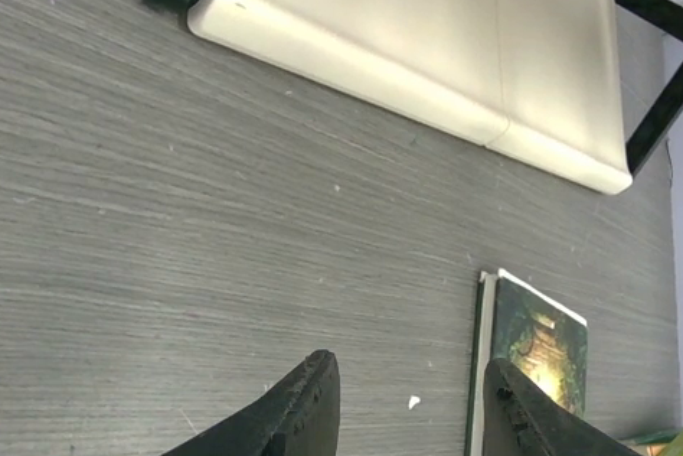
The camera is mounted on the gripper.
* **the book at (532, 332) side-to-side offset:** Right: 0.085 m.
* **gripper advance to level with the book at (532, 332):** 0.190 m.
